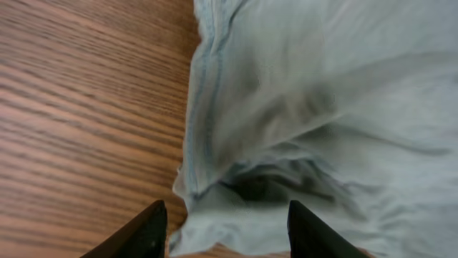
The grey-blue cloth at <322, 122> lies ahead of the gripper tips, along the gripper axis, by 0.052 m.
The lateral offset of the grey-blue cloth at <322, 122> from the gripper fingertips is 0.055 m right.
